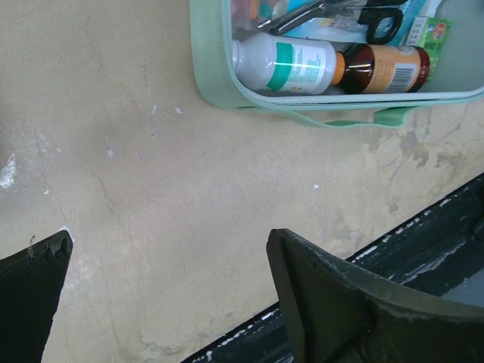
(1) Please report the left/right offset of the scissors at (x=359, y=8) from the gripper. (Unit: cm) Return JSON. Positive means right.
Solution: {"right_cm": 14.7}
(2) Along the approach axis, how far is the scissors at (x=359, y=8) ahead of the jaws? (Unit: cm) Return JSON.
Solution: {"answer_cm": 21.1}
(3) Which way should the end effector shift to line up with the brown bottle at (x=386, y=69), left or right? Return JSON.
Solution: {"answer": "right"}
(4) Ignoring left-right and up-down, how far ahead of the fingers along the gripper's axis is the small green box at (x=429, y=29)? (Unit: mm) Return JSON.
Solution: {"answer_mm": 222}
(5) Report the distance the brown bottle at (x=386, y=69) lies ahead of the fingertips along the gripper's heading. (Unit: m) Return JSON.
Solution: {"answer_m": 0.179}
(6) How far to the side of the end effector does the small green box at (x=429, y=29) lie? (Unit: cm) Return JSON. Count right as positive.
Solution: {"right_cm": 22.4}
